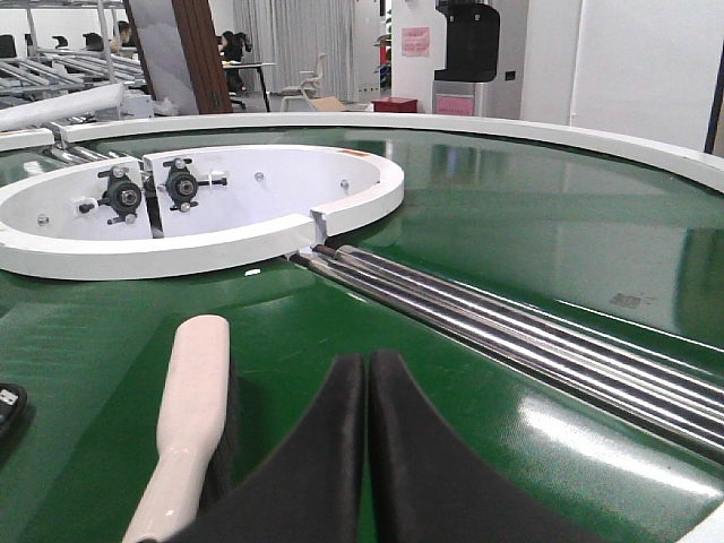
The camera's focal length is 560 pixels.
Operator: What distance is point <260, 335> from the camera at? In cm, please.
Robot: Around 50 centimeters.
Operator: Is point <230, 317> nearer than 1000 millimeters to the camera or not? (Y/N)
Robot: Y
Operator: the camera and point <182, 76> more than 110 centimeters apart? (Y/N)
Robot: Y
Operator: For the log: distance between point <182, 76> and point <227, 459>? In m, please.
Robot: The distance is about 1.95 meters.
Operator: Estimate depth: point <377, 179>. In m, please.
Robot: Depth: 0.93 meters.
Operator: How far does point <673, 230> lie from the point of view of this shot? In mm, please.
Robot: About 734 millimeters from the camera.
